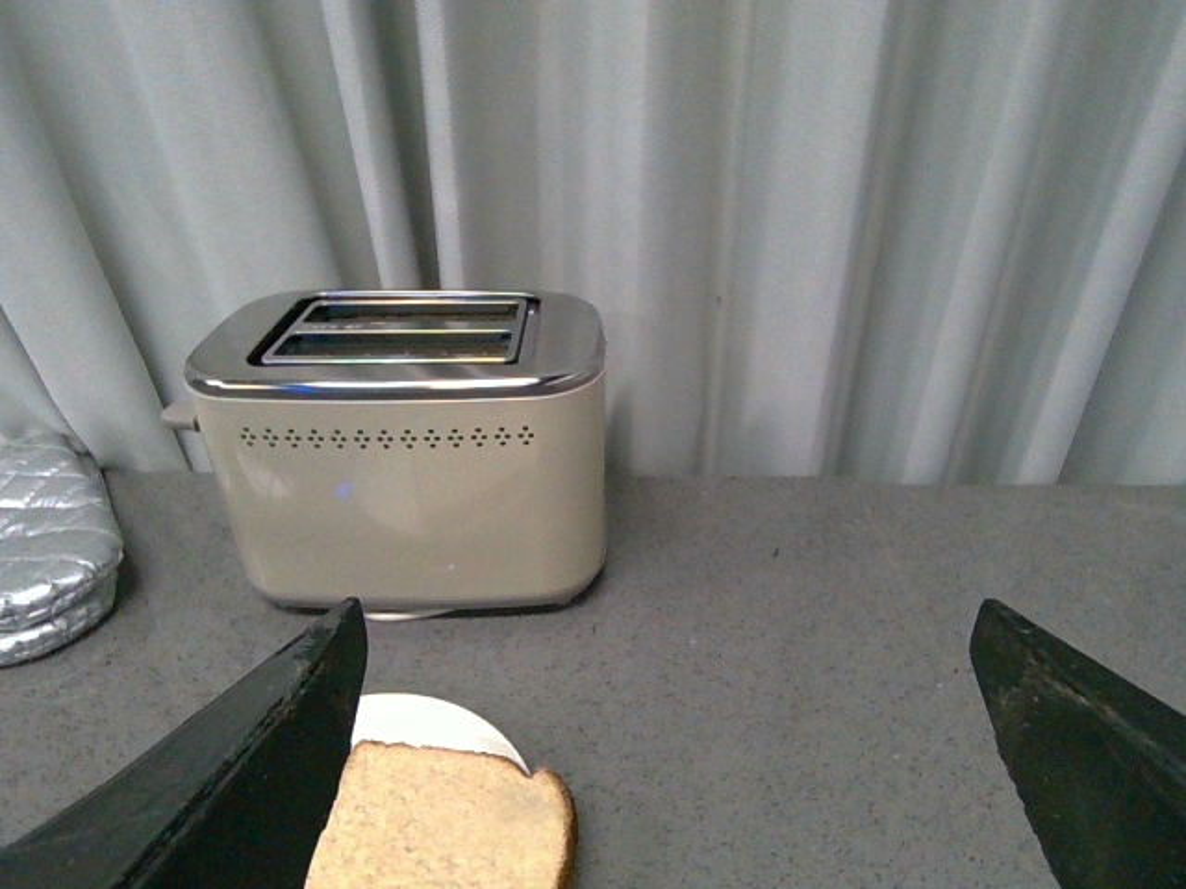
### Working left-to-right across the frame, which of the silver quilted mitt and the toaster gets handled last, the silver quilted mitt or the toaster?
the toaster

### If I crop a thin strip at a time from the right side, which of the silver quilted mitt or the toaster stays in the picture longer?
the silver quilted mitt

